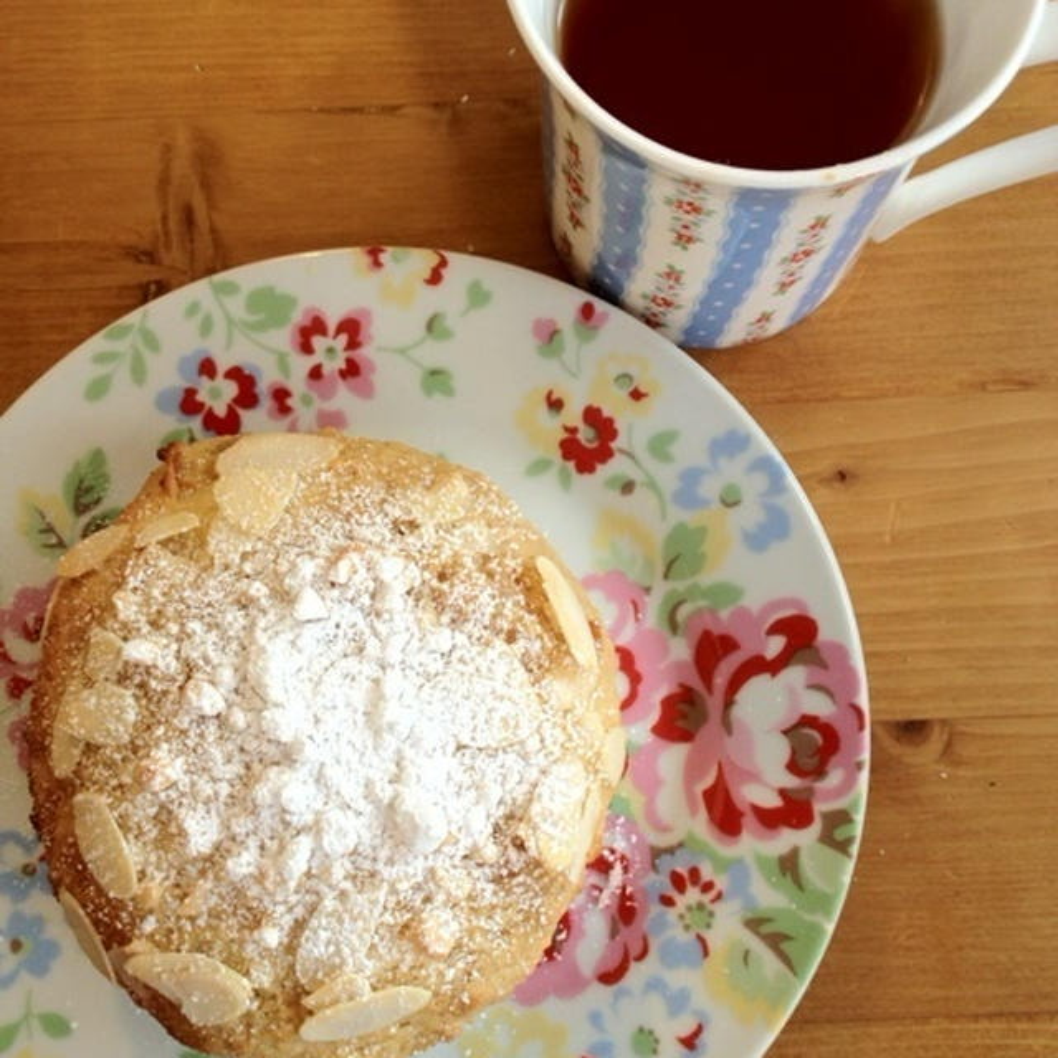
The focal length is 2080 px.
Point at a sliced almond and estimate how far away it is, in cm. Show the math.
Location: (364, 1014)
Opposite edges: (300, 1034), (432, 994)
Apparent span = sqrt((432 - 300)^2 + (1034 - 994)^2) = 138 px
Actual span ≈ 2.1 cm
Distance = focal length * actual span / apparent span = 2080 * 2.1 / 138 = 31.7 cm
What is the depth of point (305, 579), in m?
0.324
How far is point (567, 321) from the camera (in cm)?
35.8
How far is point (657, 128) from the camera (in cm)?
32.7
